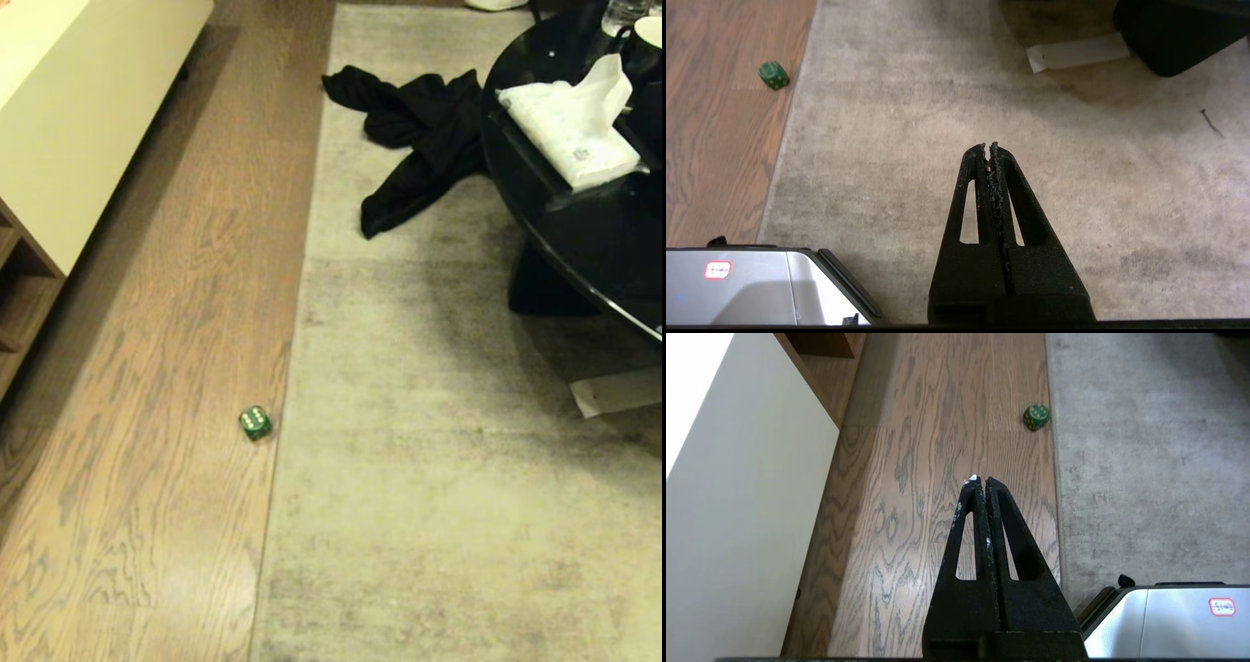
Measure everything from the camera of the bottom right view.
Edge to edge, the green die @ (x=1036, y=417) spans 6.5 cm.
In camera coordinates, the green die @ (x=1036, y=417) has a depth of 73.4 cm.
